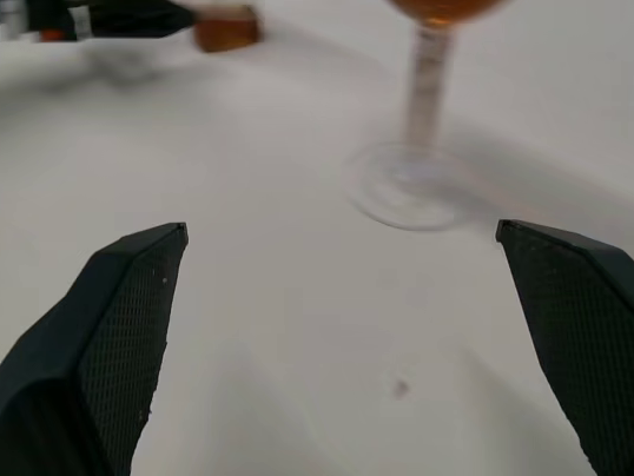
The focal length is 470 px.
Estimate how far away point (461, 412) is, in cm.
13.5
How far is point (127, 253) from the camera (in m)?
0.076
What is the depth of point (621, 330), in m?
0.064
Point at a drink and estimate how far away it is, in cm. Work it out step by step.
Position in the image: (223, 28)
Opposite edges: (194, 31), (259, 25)
Apparent size = √((259 − 194)² + (31 − 25)²) = 65 px
Actual size ≈ 5.2 cm
Distance from the camera = focal length × actual size / apparent size = 470 × 5.2 / 65 = 37.6 cm
